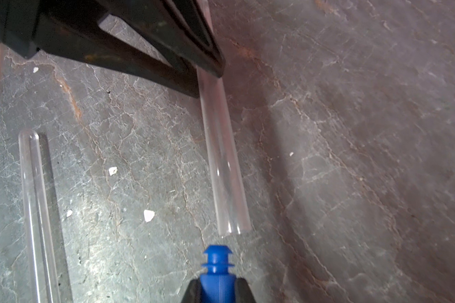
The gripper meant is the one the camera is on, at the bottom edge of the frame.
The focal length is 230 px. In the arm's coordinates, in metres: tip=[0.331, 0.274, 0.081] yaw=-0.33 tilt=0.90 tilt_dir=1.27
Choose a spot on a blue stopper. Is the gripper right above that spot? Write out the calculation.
Blue stopper: at (217, 281)
Where the gripper would land: (216, 296)
Offset right in the image ≈ 0.002 m
Offset up in the image ≈ 0.005 m
Image right, in the arm's axes = (cos(yaw), sin(yaw)) = (cos(-0.33), sin(-0.33)) = (0.946, -0.324)
Image up, in the arm's axes = (-sin(yaw), cos(yaw)) = (0.324, 0.946)
Move = offset right × image right + offset up × image up = 0.002 × (0.946, -0.324) + 0.005 × (0.324, 0.946) = (0.004, 0.004) m
Target = tip + move = (0.331, 0.274) + (0.004, 0.004) = (0.335, 0.278) m
Distance to move = √(0.004² + 0.004²) = 0.006 m
Lined up (within 0.02 m)? 0.006 < 0.02, so yes
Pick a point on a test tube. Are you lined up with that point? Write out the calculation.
Test tube: at (47, 302)
Where the gripper would land: (216, 296)
Offset right in the image ≈ -0.119 m
Offset up in the image ≈ -0.009 m
Image right, in the arm's axes = (cos(yaw), sin(yaw)) = (cos(-0.33), sin(-0.33)) = (0.946, -0.324)
Image up, in the arm's axes = (-sin(yaw), cos(yaw)) = (0.324, 0.946)
Move = offset right × image right + offset up × image up = -0.119 × (0.946, -0.324) + (-0.009) × (0.324, 0.946) = (-0.115, 0.030) m
Target = tip + move = (0.331, 0.274) + (-0.115, 0.030) = (0.216, 0.304) m
Distance to move = √((-0.115)² + 0.030²) = 0.119 m
Lined up (within 0.02 m)? 0.119 ≥ 0.02, so no
